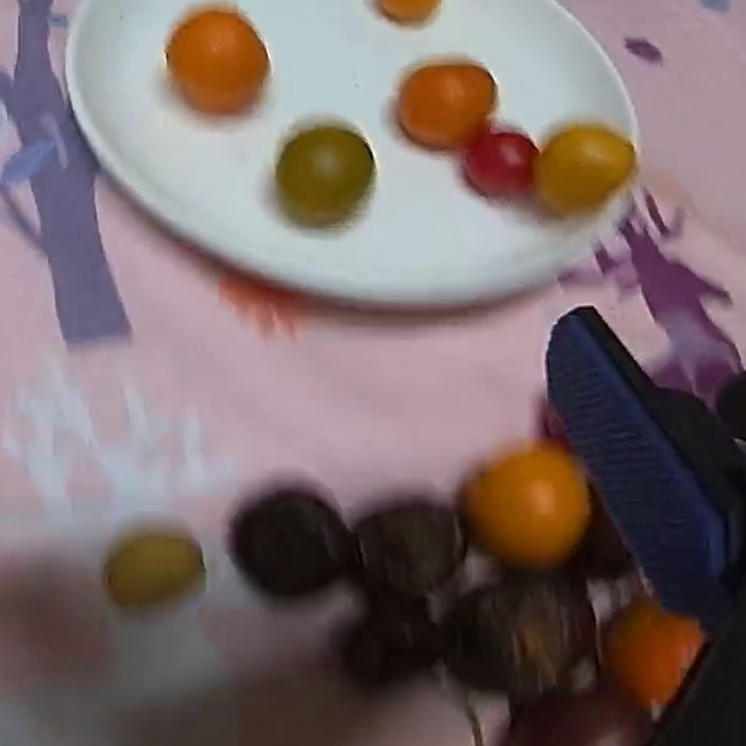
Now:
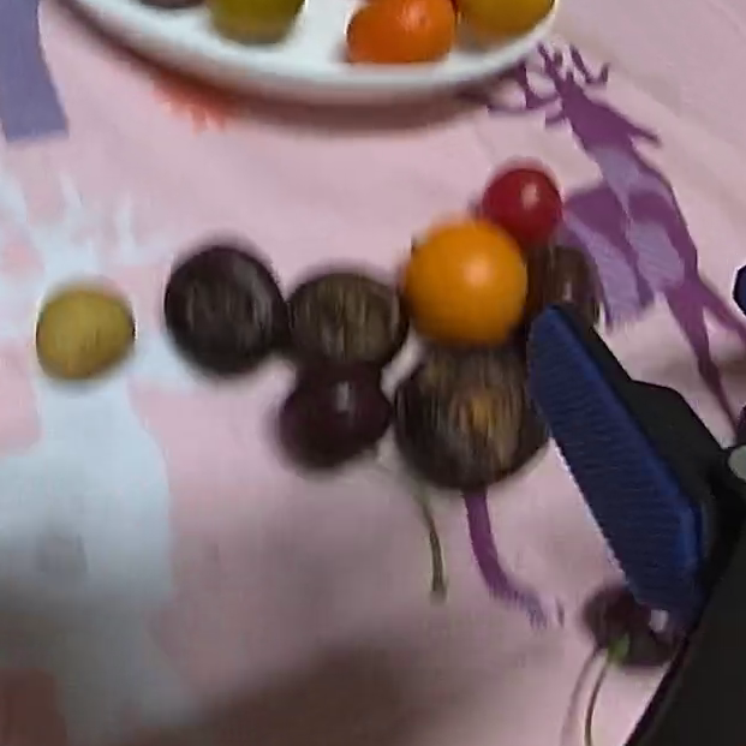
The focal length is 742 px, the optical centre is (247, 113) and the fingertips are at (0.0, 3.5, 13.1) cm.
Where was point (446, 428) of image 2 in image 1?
[501, 659]
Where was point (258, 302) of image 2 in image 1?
[324, 538]
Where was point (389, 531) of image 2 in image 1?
[439, 732]
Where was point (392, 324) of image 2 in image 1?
[454, 546]
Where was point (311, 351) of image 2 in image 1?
[375, 578]
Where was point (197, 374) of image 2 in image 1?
[263, 597]
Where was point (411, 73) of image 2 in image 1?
[483, 267]
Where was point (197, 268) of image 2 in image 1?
[264, 514]
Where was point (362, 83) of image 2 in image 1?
[433, 283]
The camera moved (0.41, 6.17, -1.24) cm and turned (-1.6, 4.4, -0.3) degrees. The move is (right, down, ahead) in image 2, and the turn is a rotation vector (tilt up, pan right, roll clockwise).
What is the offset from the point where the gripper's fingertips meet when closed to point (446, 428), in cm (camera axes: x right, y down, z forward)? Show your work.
Match in image 1: (501, 659)
Lens distortion: too large to triangulate
Estimated depth ≈ 17.4 cm
Right of the camera ≈ 5.1 cm
Down from the camera ≈ 8.1 cm
From the fingertips = (right, down, depth) - fingertips = (5.1, 8.1, 17.4) - (0.0, 3.5, 13.1) = (5.1, 4.6, 4.3) cm
Is that point where the fingertips would close? no
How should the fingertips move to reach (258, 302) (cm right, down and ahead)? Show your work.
Match in image 1: (324, 538)
Lens distortion: too large to triangulate
Estimated depth ≈ 19.0 cm
Right of the camera = (x - centre x) · depth / focal length = (258 - 247) · 19.0 / 742 = 0.3 cm
Down from the camera = (y - centre y) · depth / focal length = (302 - 113) · 19.0 / 742 = 4.8 cm
From the fingertips = (right, down, depth) - fingertips = (0.3, 4.8, 19.0) - (0.0, 3.5, 13.1) = (0.3, 1.3, 5.9) cm
Is that point where the fingertips would close? no
